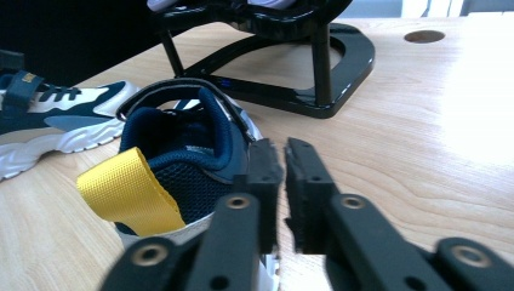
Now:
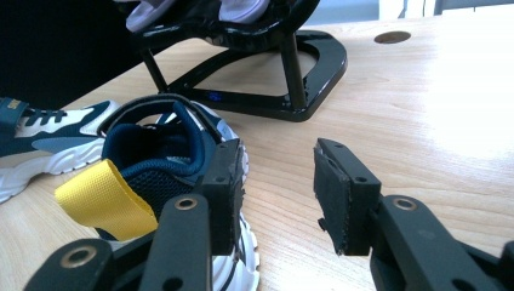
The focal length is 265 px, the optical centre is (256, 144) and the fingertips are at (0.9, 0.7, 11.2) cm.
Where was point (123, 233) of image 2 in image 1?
[144, 229]
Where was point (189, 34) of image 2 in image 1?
[214, 17]
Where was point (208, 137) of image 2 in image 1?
[235, 128]
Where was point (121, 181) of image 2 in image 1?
[150, 173]
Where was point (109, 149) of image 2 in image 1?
[129, 134]
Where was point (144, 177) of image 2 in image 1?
[173, 170]
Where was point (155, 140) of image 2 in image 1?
[174, 126]
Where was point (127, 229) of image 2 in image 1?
[150, 225]
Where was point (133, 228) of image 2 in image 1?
[156, 224]
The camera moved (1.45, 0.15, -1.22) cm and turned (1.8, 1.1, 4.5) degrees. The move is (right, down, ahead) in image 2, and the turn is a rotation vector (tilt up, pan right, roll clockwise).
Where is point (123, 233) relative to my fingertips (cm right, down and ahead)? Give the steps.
Match in image 1: (144, 229)
Lens distortion: small
Without the rotation = (144, 229) rotated by (-1.8, -1.1, -4.5) degrees = (144, 248)
Disparity in x = 144 - 123 = 21 px
Pixels from centre = 144 - 256 = -112 px
Depth = (focal length * move right - pixels from centre * move ahead) / disparity = (265 * 1.45 - (-112) * (-1.22)) / 21 = (384.25 - 136.64) / 21 = 247.61 / 21 = 11.8 cm
Right of the camera = (x - centre x) * depth / focal length = (123 - 256) * 11.8 / 265 = -5.9 cm
Down from the camera = (y - centre y) * depth / focal length = (233 - 144) * 11.8 / 265 = 4.0 cm
Offset = (right, down, depth) - fingertips = (-5.9, 4.0, 11.8) - (0.9, 0.7, 11.2) = (-6.8, 3.3, 0.6) cm
Between the fingers? no
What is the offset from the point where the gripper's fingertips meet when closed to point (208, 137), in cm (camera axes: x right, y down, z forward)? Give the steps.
Match in image 1: (235, 128)
Lens distortion: small
Without the rotation = (235, 128) rotated by (-1.8, -1.1, -4.5) degrees = (229, 138)
Disparity in x = 229 - 208 = 21 px
Pixels from centre = 229 - 256 = -27 px
Depth = (focal length * move right - pixels from centre * move ahead) / disparity = (265 * 1.45 - (-27) * (-1.22)) / 21 = (384.25 - 32.94) / 21 = 351.31 / 21 = 16.7 cm
Right of the camera = (x - centre x) * depth / focal length = (208 - 256) * 16.7 / 265 = -3.0 cm
Down from the camera = (y - centre y) * depth / focal length = (137 - 144) * 16.7 / 265 = -0.4 cm
Offset = (right, down, depth) - fingertips = (-3.0, -0.4, 16.7) - (0.9, 0.7, 11.2) = (-3.9, -1.1, 5.5) cm
Between the fingers? no
